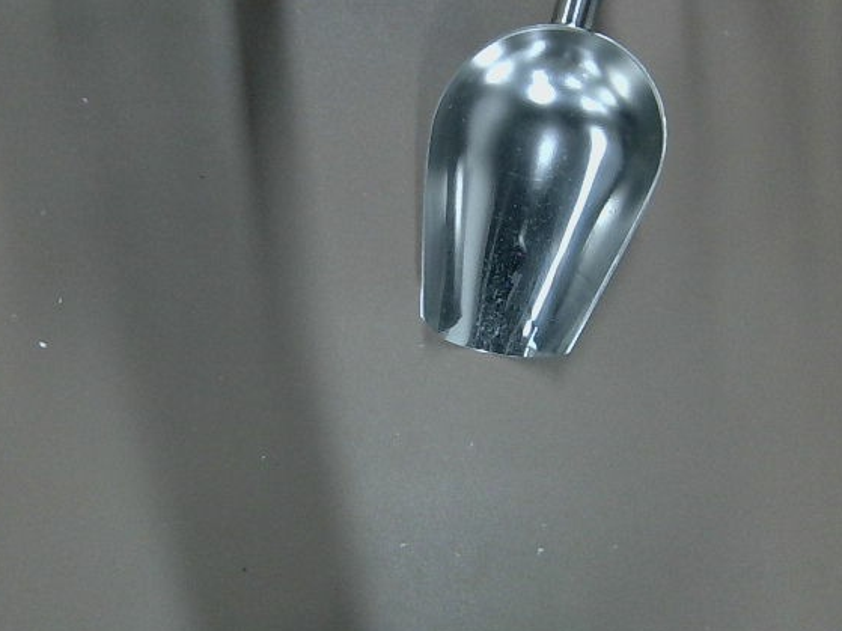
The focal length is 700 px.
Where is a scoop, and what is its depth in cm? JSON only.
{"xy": [541, 204], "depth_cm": 29.8}
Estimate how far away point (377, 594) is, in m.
0.344
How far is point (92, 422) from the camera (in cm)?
33.9
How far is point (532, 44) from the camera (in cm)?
28.3
